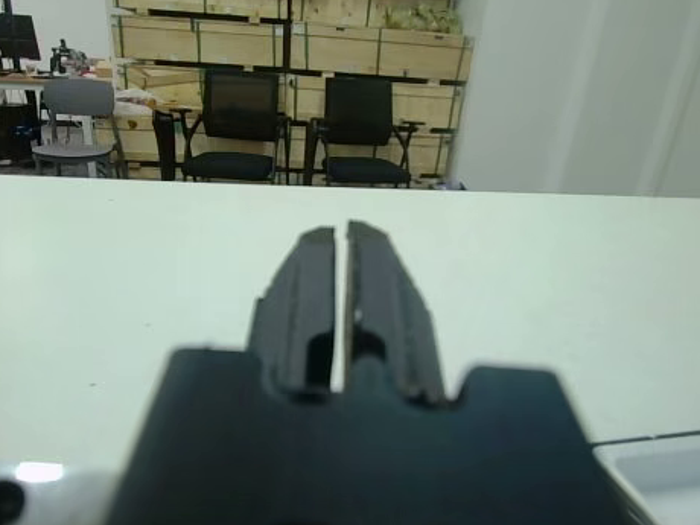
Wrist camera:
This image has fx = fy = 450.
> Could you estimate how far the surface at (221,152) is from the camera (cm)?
256.1
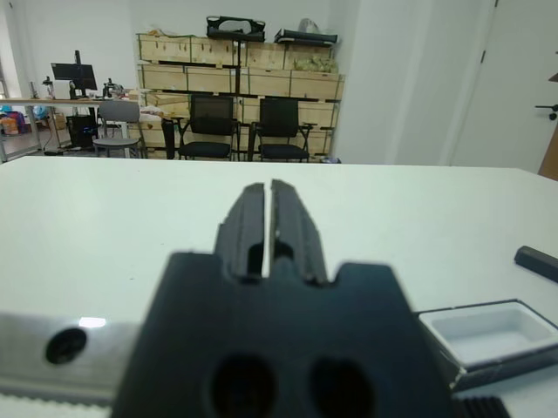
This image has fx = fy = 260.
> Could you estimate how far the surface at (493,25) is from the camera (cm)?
217.4
